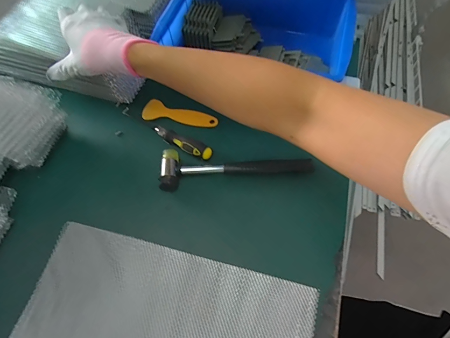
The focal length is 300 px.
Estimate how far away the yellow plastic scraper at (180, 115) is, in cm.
50.0
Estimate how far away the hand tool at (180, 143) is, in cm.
46.2
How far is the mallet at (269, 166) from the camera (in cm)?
43.8
